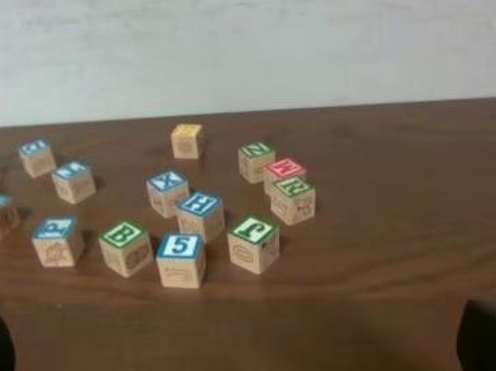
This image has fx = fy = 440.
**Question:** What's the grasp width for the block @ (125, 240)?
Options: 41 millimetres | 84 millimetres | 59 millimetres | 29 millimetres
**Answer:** 41 millimetres

